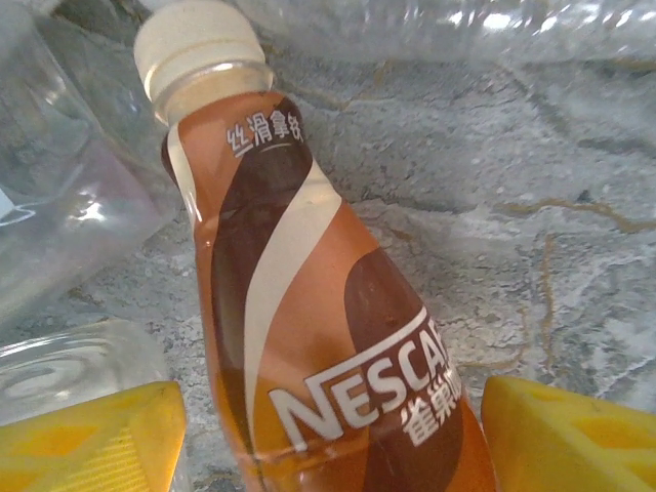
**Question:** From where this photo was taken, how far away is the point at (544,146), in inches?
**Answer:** 4.5 inches

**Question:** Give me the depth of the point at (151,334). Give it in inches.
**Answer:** 5.5 inches

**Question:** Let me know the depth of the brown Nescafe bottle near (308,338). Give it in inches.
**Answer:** 2.9 inches

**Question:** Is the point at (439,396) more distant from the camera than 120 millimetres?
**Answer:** no

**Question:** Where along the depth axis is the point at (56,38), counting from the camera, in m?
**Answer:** 0.128 metres

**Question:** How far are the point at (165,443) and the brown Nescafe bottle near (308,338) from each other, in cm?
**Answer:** 4.1 centimetres

